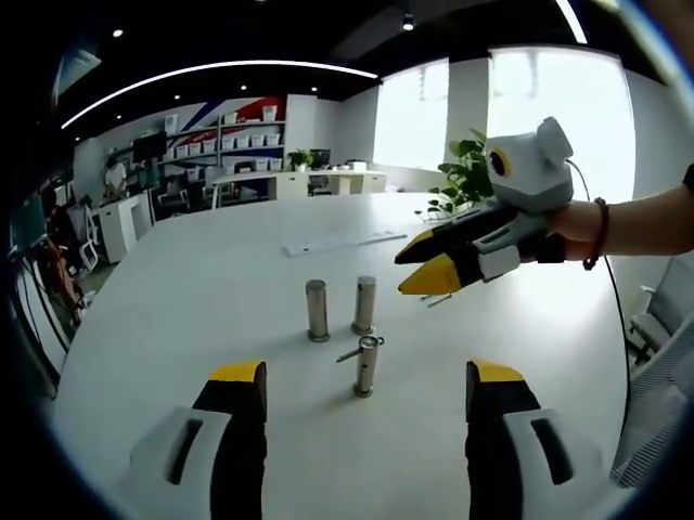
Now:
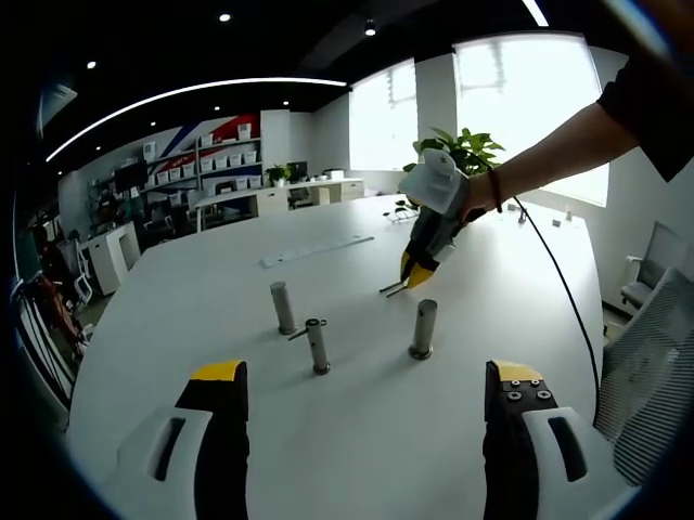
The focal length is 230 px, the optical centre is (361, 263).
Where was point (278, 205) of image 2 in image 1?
[297, 190]
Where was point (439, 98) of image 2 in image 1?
[471, 101]
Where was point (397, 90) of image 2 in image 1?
[428, 88]
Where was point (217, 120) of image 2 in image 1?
[242, 100]
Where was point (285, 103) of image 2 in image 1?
[313, 89]
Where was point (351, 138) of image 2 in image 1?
[377, 131]
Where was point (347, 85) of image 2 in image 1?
[378, 77]
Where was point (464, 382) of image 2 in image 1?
hidden
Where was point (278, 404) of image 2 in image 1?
[310, 432]
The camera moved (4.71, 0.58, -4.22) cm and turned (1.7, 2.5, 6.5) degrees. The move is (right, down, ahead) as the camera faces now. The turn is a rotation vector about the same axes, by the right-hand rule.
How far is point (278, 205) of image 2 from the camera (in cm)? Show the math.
Match in image 1: (297, 190)
Lens distortion: small
Without the rotation = (297, 190) rotated by (-1.7, -2.5, -6.5) degrees = (279, 205)
Shift in x = 279 − 278 = 1 px, too small to triangulate
Depth ≈ 280.4 cm
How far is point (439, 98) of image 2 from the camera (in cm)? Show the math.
Match in image 1: (471, 101)
Lens distortion: too large to triangulate
Depth ≈ 219.8 cm
